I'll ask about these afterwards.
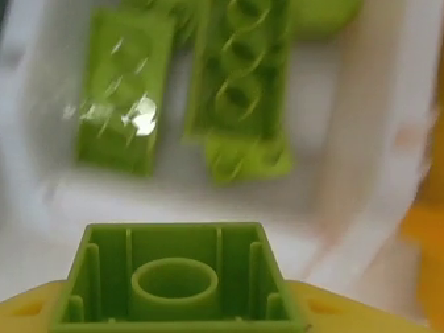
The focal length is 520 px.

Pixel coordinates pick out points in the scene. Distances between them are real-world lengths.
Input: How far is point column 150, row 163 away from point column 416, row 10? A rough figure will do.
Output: Somewhere around 107 millimeters.
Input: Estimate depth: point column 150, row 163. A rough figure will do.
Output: I'd estimate 201 millimeters.
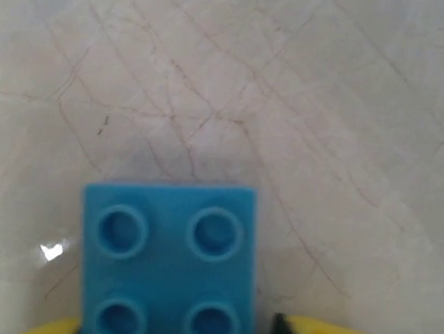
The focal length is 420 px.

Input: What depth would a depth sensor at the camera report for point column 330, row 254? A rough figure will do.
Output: 96 millimeters or so.
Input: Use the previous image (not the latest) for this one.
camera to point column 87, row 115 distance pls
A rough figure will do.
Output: I'd estimate 191 millimeters.
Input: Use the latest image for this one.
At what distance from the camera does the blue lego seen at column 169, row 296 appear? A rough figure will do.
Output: Estimated at 74 millimeters.
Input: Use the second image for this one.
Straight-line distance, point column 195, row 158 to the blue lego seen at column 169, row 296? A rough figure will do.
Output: Roughly 32 millimeters in a straight line.
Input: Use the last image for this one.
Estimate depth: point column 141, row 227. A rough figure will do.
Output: The camera is 71 millimeters from point column 141, row 227.
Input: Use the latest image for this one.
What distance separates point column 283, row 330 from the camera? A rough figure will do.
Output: I'd estimate 89 millimeters.
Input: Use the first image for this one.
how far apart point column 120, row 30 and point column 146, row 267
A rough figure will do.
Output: approx 124 millimeters
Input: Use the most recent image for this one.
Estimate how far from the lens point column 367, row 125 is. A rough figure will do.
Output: Somewhere near 96 millimeters.
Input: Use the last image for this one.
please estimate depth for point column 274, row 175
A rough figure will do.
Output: Its depth is about 95 millimeters.
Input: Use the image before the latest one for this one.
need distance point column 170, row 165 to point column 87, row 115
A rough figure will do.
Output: Best guess: 43 millimeters.
